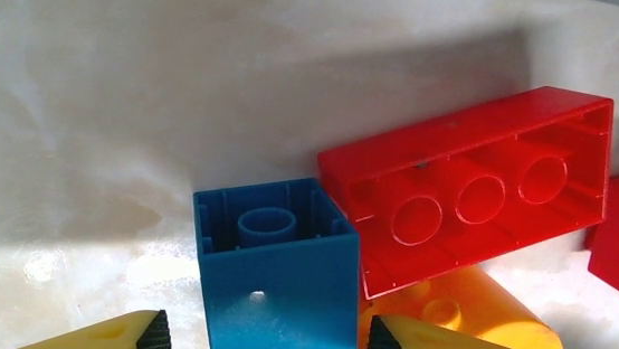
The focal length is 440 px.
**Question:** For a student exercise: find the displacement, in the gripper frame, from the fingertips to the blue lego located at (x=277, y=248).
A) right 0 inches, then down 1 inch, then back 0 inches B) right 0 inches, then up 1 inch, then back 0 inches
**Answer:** B

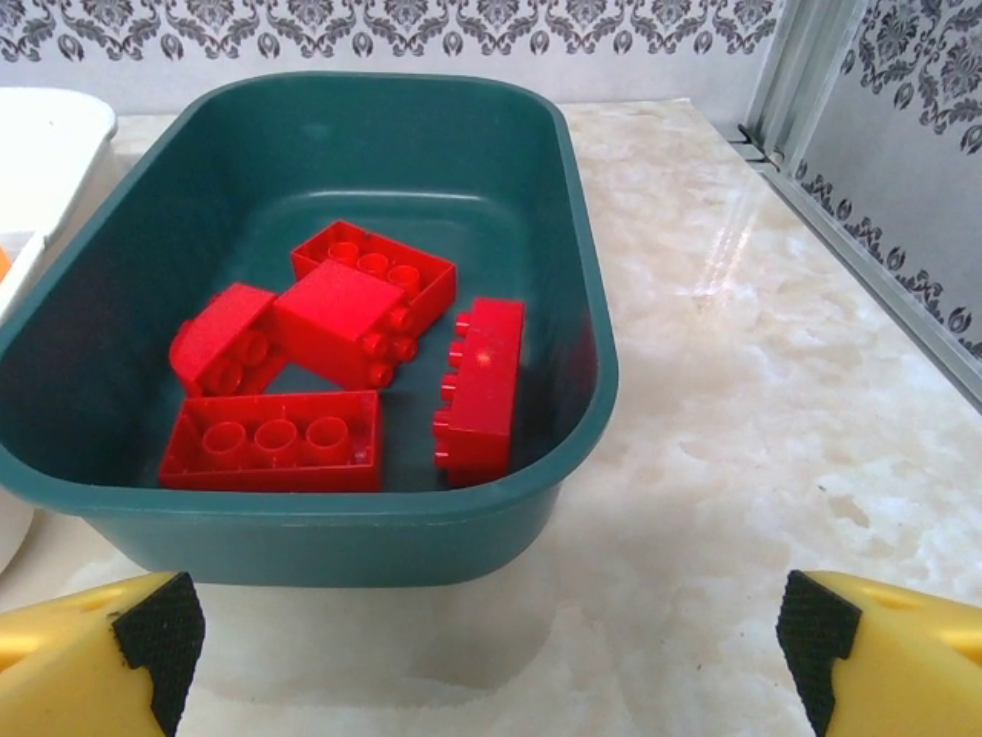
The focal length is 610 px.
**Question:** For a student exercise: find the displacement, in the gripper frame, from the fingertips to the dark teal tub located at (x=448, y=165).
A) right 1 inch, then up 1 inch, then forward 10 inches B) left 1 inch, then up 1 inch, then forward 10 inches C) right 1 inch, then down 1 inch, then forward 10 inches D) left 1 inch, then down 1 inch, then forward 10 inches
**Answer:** B

